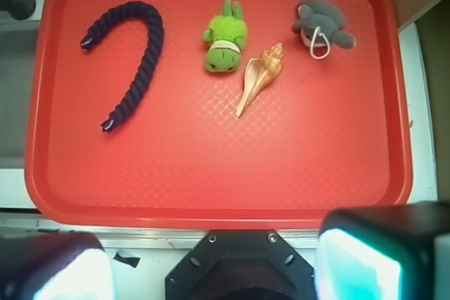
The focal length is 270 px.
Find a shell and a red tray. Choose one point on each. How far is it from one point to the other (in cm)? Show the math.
Shell: pixel (261, 79), depth ≈ 30.2 cm
Red tray: pixel (215, 172), depth ≈ 30.3 cm
Difference in the image plane ≈ 11.5 cm
Depth difference = 30.3 - 30.2 = 0.1 cm
Total distance = √(difference in the image plane² + depth difference²) = √(11.5² + 0.1²) = 11.5 cm
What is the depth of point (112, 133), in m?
0.31
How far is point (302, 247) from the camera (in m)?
0.30
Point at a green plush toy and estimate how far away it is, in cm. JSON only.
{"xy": [224, 45], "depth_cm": 29.6}
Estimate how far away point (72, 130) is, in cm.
30.6
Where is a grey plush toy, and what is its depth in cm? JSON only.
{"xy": [323, 26], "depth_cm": 29.0}
